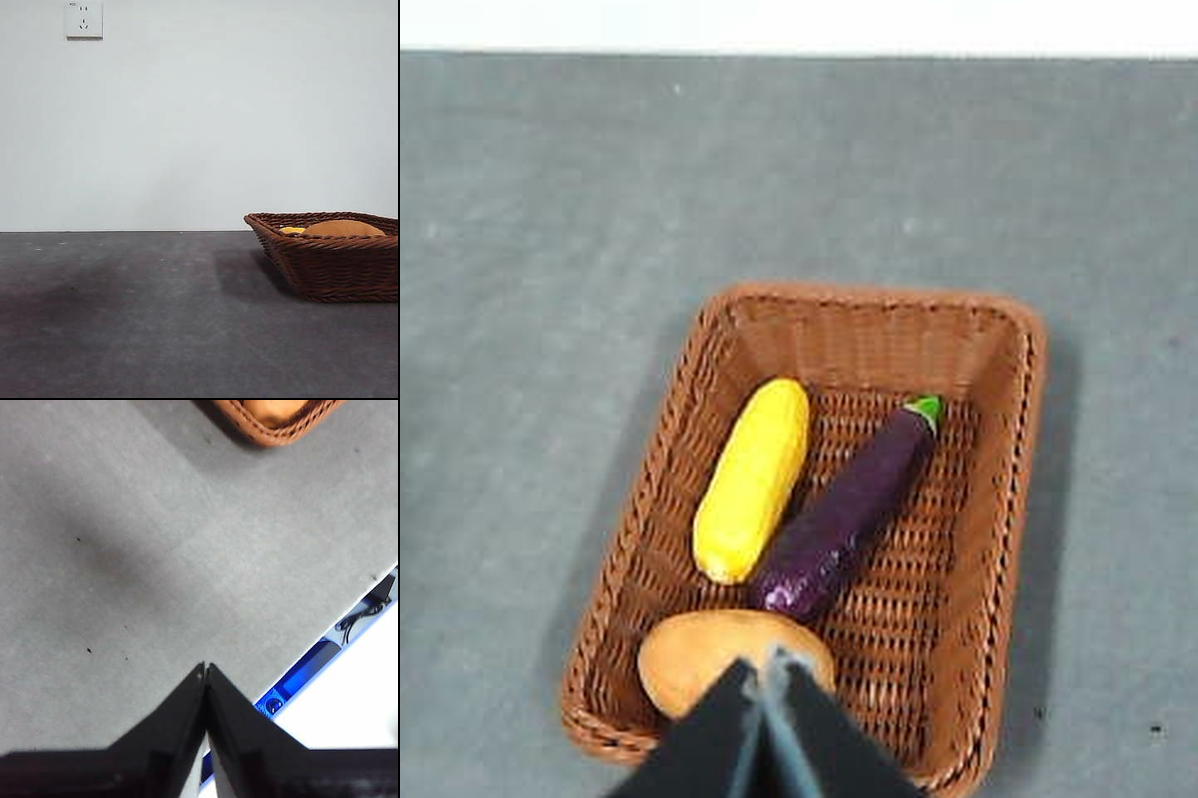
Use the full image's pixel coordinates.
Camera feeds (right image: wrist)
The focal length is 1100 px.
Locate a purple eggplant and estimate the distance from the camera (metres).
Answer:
[844,512], 0.542 metres

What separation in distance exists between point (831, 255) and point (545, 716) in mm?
346

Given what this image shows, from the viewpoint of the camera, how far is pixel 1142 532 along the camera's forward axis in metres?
0.573

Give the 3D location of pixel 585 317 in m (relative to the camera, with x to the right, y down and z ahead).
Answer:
(-0.139, -0.053, 0.718)

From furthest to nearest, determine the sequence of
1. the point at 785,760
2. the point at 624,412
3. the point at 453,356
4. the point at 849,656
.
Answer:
the point at 453,356 > the point at 624,412 > the point at 849,656 > the point at 785,760

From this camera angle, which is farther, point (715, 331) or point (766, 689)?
point (715, 331)

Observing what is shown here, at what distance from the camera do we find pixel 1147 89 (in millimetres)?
799

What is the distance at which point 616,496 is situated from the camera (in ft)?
2.045

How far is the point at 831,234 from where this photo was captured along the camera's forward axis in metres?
0.742

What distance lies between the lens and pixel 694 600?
552mm

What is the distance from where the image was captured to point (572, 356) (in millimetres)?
697

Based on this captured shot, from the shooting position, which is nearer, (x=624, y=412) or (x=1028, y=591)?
(x=1028, y=591)

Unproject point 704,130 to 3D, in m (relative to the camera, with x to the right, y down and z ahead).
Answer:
(-0.070, -0.197, 0.828)

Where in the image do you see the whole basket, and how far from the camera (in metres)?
(988, 498), 0.533 metres

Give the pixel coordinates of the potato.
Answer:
(719, 652)

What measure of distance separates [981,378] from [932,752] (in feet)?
0.714

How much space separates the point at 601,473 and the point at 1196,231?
0.397 meters

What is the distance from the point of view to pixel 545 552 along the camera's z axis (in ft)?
1.982

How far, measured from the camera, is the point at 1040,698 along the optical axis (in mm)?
522

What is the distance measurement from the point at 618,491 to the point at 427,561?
0.112m
